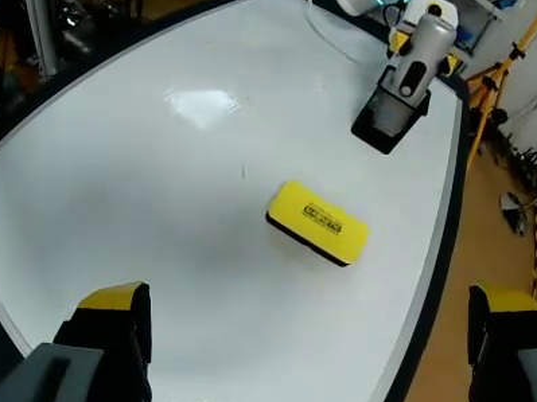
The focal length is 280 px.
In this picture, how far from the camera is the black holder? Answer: 427 mm.
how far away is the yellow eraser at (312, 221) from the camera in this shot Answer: 295 mm, roughly.
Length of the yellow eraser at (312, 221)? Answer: 111 mm or so.
